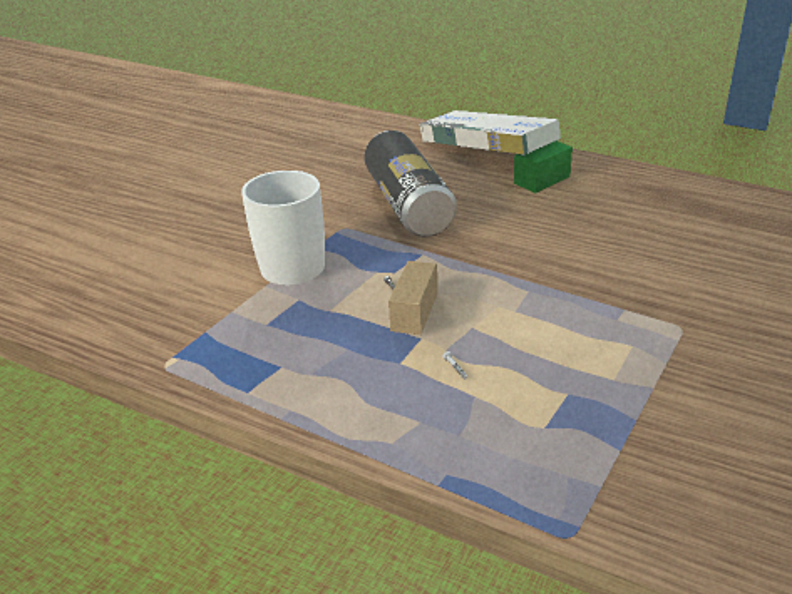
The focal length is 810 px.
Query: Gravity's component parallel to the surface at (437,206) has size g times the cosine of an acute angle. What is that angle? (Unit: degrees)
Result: 0
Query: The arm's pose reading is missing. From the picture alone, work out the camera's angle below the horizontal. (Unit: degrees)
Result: 35
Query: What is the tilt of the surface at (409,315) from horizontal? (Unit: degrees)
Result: 90
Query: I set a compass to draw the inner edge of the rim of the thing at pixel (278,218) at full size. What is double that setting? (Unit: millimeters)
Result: 57
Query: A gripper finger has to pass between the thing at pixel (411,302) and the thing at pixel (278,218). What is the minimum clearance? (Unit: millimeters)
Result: 79
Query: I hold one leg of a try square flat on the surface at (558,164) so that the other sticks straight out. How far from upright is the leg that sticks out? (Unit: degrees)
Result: 89
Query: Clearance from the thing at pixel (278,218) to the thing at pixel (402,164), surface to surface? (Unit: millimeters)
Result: 71
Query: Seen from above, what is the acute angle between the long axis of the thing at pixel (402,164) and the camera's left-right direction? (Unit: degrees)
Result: 73
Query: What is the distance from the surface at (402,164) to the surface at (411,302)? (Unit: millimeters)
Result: 191
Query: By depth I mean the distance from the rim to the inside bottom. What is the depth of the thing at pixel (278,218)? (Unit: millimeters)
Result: 75
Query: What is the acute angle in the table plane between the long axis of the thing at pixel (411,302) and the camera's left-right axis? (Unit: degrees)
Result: 74
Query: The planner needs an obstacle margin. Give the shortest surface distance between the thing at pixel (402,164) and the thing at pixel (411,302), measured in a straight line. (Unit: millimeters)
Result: 76
